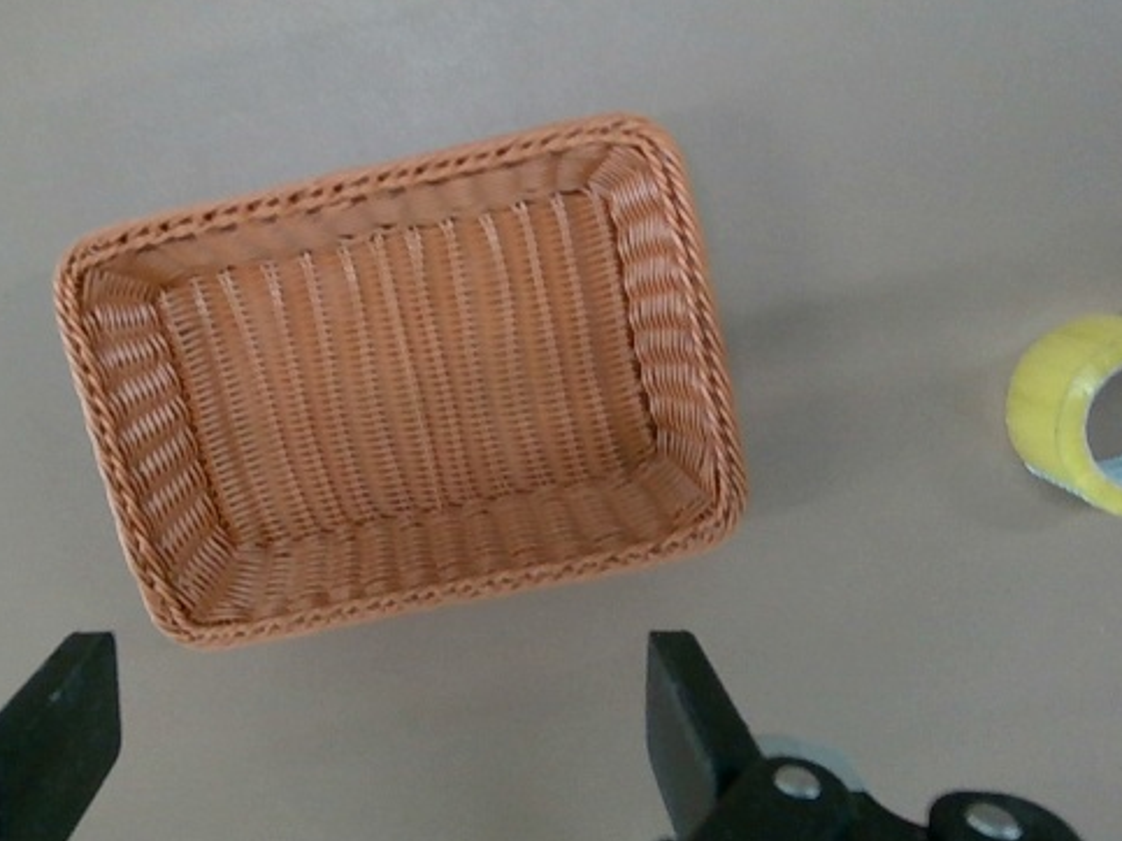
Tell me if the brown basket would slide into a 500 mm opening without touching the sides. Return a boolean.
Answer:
true
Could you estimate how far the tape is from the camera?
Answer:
507 mm
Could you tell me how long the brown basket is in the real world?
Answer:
339 mm
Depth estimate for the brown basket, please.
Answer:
541 mm
